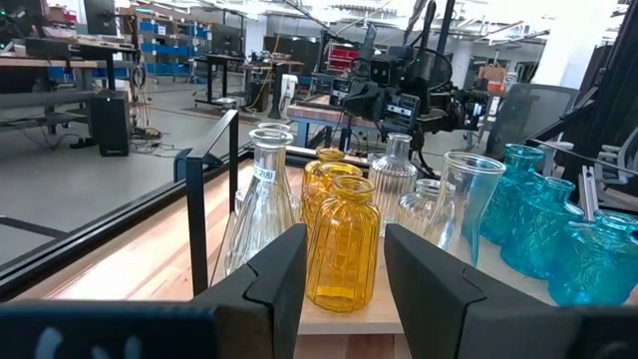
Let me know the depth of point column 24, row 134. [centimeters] 340.8 centimeters, roughly.
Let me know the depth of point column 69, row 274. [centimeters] 35.0 centimeters, roughly.
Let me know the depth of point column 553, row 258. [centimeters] 34.3 centimeters, roughly.
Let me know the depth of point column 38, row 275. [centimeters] 33.3 centimeters, roughly.
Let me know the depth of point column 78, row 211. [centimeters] 210.1 centimeters, roughly.
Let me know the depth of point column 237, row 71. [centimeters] 517.7 centimeters, roughly.
